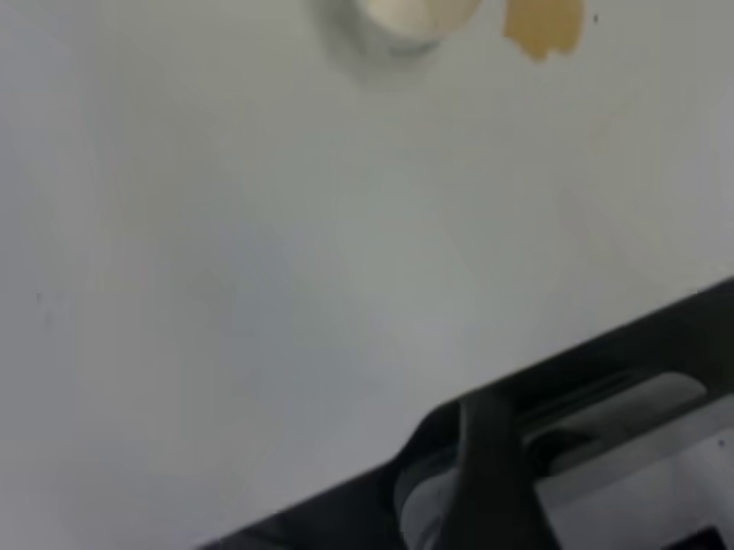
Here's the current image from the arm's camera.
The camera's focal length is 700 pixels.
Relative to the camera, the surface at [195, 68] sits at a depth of 21.1in.
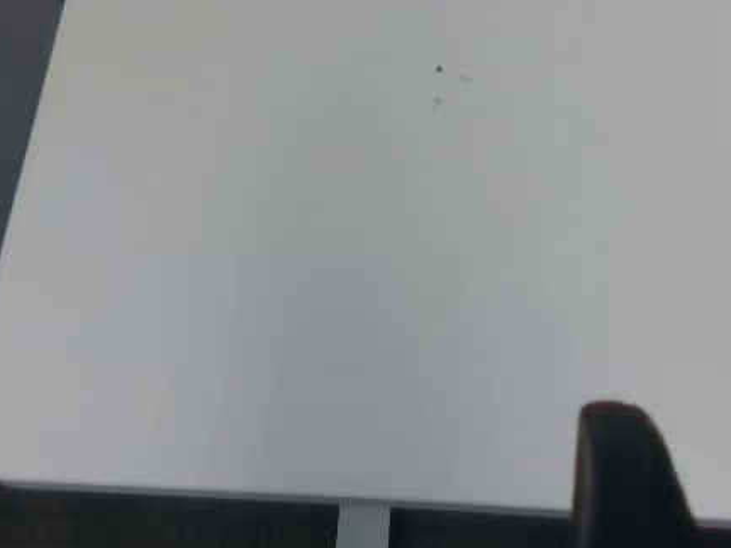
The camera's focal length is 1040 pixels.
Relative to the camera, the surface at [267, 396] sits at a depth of 19.4in.
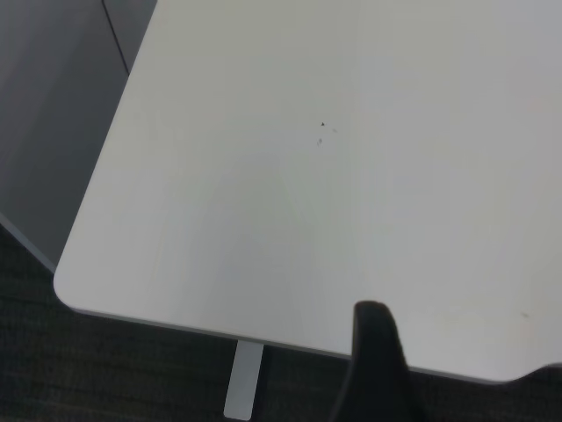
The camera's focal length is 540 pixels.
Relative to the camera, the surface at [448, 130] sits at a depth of 22.2in.
